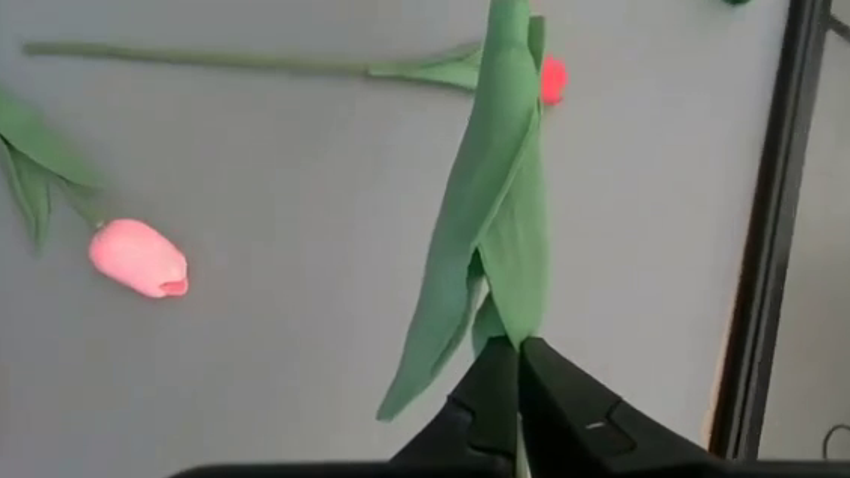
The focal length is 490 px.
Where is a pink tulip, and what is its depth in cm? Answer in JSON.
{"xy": [134, 257], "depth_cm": 24.9}
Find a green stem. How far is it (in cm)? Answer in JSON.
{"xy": [249, 61], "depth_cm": 29.7}
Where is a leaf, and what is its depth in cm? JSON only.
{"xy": [14, 121], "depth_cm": 24.1}
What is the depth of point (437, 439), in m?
0.06
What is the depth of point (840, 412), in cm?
176.7
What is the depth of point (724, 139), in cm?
45.8
